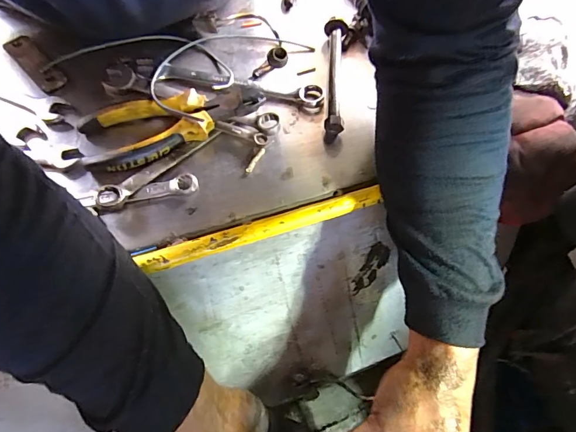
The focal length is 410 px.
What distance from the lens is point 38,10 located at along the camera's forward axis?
30.8 cm

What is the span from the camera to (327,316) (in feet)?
1.40

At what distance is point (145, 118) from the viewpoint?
1.208 feet

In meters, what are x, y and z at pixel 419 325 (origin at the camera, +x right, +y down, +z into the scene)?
(0.102, 0.084, 0.322)

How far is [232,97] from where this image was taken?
1.161 feet

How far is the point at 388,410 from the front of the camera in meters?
0.31

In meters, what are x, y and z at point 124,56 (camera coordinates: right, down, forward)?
(-0.158, -0.155, 0.392)

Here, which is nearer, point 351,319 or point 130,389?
point 130,389

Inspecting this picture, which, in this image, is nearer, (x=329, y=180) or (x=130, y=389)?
(x=130, y=389)

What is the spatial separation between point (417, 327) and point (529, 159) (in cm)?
18.4

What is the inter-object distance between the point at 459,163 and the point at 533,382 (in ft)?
1.28

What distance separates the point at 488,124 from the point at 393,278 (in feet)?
0.65

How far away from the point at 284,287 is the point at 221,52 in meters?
0.24

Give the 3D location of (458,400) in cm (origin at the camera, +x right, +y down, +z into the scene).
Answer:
(12.4, 13.3, 30.3)

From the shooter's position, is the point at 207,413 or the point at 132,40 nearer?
the point at 207,413

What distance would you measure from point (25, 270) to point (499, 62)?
32.8 centimetres

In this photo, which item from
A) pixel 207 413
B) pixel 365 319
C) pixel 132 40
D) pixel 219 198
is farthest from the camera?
pixel 365 319

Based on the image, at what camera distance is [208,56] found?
408 mm

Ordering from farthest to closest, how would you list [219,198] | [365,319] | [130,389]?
1. [365,319]
2. [219,198]
3. [130,389]

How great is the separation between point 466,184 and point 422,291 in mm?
87

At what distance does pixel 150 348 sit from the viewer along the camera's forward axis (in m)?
0.27

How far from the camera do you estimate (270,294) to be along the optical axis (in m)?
0.39

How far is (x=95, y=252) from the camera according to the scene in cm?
25.9
